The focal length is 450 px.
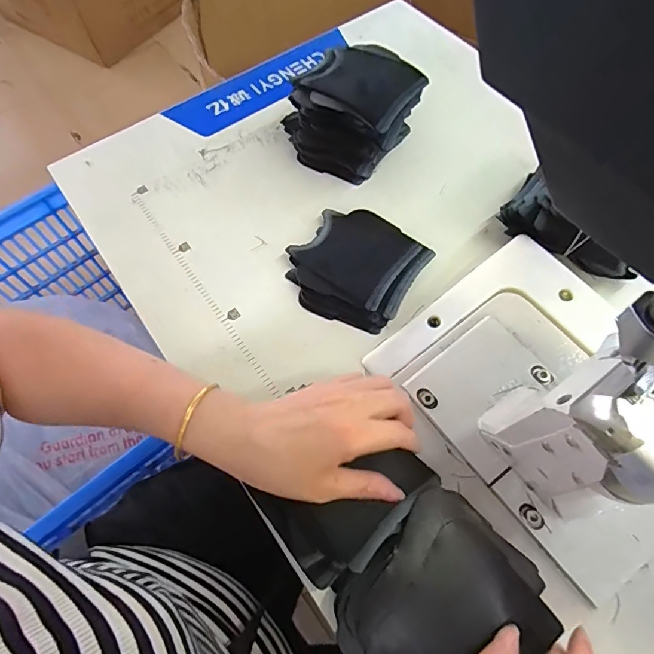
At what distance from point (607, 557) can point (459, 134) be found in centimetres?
45.2

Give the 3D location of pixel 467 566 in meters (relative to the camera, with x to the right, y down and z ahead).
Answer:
(0.095, 0.161, 0.301)

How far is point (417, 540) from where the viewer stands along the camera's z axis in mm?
313

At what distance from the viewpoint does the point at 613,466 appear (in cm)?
20.9

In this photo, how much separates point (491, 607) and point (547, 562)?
65 mm

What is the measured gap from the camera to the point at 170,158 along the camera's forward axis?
20.41 inches

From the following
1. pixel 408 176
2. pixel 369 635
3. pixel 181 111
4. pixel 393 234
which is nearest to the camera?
pixel 369 635

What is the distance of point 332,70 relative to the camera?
46.4 centimetres

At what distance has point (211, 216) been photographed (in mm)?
482

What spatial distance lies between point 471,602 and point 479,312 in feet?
0.737

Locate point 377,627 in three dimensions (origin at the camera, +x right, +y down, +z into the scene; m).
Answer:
(0.033, 0.197, 0.292)

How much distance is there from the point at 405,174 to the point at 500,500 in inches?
13.80

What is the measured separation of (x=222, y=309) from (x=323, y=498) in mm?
211

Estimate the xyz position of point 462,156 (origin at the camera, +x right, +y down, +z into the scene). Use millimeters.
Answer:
(157, -197, 516)

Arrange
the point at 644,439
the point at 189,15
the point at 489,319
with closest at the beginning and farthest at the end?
the point at 644,439
the point at 489,319
the point at 189,15

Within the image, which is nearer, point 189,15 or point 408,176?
point 408,176

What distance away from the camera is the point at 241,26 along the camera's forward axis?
37.99 inches

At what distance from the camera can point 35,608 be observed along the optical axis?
191mm

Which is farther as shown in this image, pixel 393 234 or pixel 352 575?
pixel 393 234

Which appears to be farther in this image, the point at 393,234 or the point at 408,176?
the point at 408,176

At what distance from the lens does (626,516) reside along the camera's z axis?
0.319 meters

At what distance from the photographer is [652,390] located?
19.1 centimetres

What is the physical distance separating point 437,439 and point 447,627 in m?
0.127
